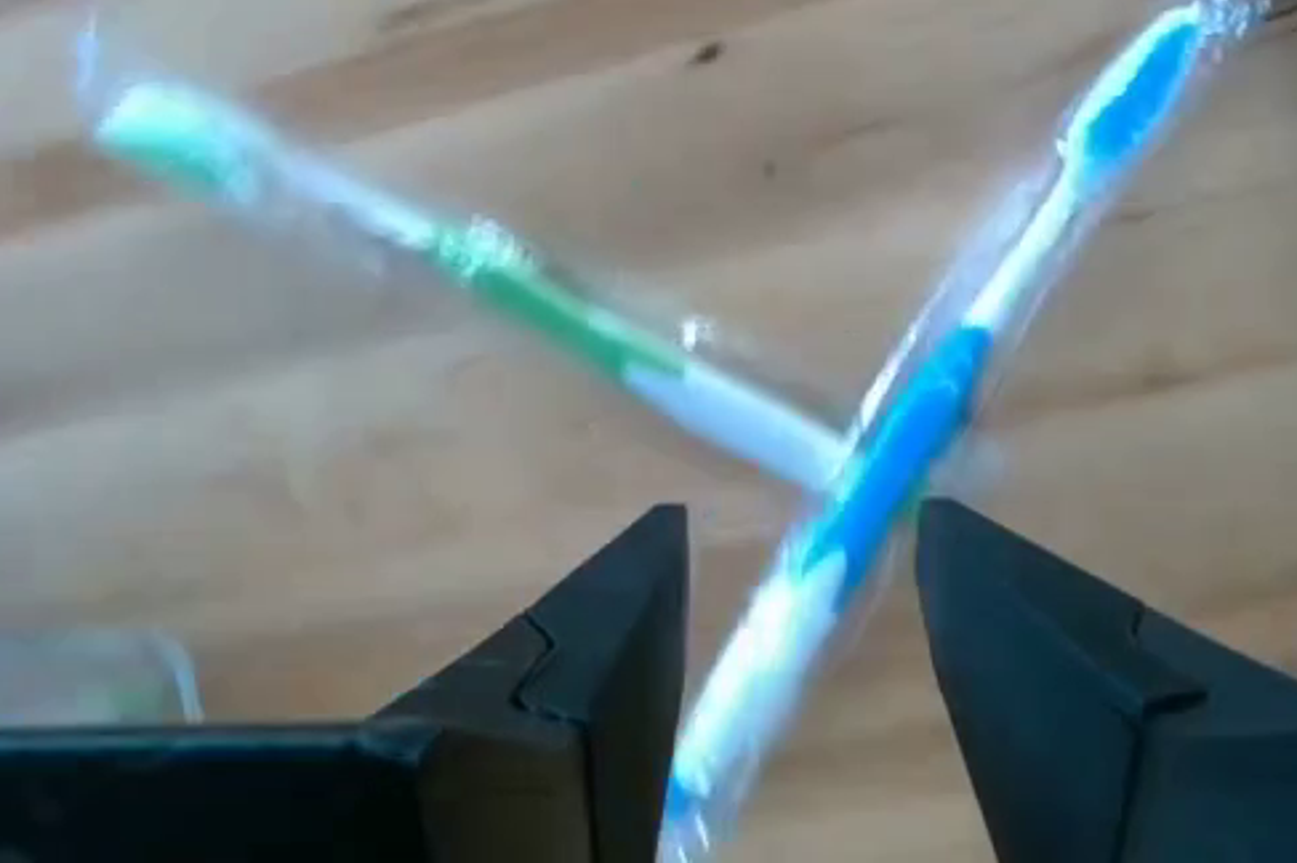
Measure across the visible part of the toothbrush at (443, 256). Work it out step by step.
Actual size ≈ 17.1 cm
Opposite edges: (115, 98), (847, 450)
Size in pixels = sqrt((847 - 115)^2 + (450 - 98)^2) = 812 px
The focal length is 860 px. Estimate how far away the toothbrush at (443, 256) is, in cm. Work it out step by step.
Depth = focal length * actual size / size in pixels = 860 * 17.1 / 812 = 18.1 cm
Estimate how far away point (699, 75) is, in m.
0.166
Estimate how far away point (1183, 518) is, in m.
0.172
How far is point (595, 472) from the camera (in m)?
0.183
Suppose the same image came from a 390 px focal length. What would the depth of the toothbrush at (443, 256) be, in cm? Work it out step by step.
Depth = focal length * actual size / size in pixels = 390 * 17.1 / 812 = 8.2 cm
